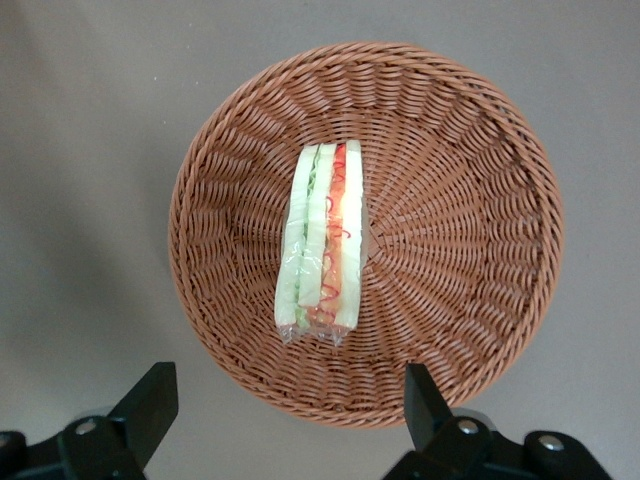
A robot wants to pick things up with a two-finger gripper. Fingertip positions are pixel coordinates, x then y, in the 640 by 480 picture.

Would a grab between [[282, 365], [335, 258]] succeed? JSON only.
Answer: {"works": false, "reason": "slips"}

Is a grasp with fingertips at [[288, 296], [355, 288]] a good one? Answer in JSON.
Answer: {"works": false, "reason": "too_narrow"}

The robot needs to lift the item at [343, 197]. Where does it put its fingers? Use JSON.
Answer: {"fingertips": [[256, 240], [389, 278]]}

